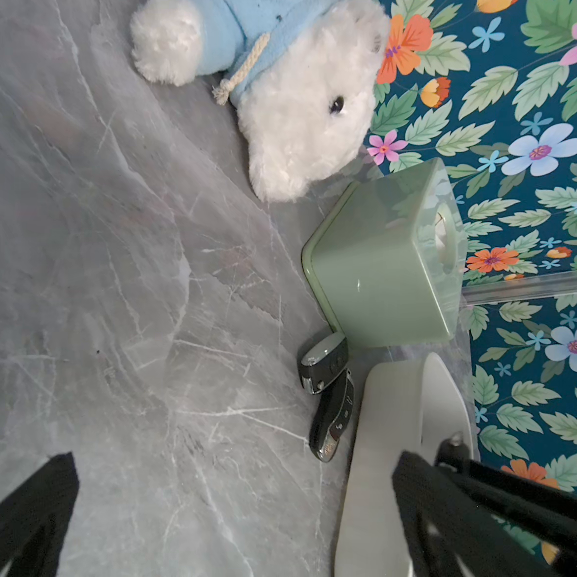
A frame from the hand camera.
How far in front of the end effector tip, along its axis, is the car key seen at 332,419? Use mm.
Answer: Roughly 139 mm.
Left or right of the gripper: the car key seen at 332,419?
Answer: Right, I think.
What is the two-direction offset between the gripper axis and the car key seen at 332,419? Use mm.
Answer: The gripper should go 76 mm to the right and 136 mm down.
